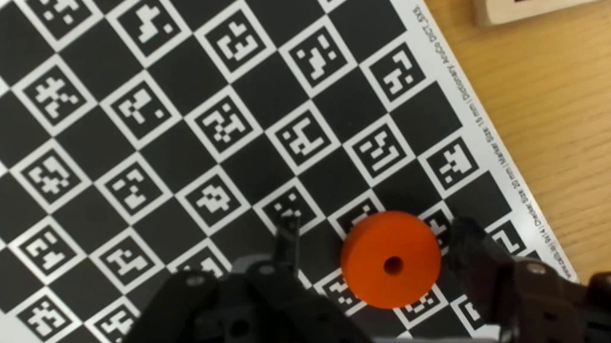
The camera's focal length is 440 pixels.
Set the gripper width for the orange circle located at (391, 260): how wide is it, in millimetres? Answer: 36 mm
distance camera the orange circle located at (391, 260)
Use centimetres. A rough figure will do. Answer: 16 cm
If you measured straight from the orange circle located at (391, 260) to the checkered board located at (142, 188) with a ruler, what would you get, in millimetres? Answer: 95 mm
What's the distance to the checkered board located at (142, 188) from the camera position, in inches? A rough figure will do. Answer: 6 in
